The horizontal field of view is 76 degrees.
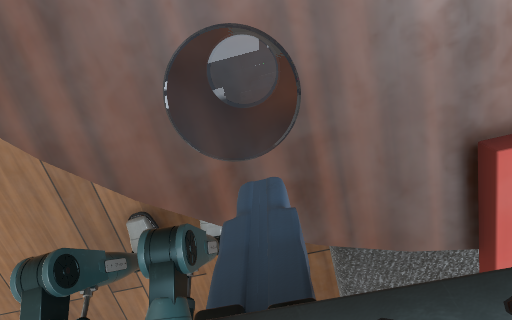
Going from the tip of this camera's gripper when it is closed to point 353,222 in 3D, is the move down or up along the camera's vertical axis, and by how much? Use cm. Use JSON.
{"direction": "down", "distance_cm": 3.9}

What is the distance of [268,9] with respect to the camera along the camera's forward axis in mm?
234

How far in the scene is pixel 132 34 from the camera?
0.793ft

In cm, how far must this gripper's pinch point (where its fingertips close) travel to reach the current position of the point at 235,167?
13.1

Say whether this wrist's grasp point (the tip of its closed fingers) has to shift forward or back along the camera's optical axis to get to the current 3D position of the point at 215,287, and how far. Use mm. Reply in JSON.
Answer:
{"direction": "back", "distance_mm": 61}

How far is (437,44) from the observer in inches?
9.47

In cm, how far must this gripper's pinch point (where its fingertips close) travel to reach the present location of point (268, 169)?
12.9

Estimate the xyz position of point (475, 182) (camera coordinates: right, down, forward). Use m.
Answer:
(0.187, 0.019, 0.281)

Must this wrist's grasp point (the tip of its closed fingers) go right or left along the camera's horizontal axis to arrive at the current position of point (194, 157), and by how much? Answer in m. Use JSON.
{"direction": "left", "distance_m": 0.056}

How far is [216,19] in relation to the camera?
0.777 feet

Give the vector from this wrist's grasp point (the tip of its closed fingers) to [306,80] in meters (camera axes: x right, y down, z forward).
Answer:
(0.034, -0.078, 0.100)

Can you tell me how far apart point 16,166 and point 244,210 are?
1.260m

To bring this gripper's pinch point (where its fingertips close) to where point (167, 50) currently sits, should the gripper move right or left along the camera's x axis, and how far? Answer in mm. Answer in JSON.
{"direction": "left", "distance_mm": 70}

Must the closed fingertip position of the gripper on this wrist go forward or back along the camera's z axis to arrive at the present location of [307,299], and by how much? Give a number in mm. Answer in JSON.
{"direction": "back", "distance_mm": 75}

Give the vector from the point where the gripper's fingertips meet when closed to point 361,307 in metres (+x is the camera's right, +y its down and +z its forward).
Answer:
(0.014, 0.008, -0.094)

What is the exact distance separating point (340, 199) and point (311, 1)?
161 mm

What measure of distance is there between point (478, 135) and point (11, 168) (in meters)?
1.306

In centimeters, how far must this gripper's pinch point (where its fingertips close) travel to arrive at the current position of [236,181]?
13.5

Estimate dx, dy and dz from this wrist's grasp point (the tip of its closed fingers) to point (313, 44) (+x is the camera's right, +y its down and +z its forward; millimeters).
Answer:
(38, -102, 90)

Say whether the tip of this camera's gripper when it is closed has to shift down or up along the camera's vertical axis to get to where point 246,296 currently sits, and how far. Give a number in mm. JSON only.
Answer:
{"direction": "down", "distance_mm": 18}
